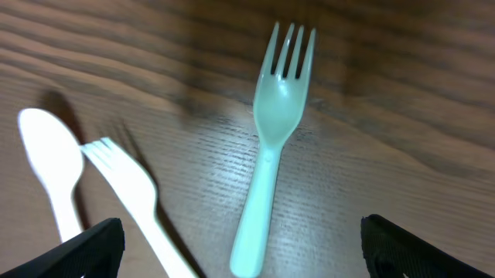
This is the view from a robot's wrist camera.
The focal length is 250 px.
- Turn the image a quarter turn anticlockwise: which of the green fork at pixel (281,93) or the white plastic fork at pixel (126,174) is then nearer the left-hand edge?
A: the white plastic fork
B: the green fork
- B
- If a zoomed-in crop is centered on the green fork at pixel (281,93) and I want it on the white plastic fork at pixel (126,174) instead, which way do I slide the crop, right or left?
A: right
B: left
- B
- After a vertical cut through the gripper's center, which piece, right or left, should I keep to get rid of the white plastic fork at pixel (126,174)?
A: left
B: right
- B
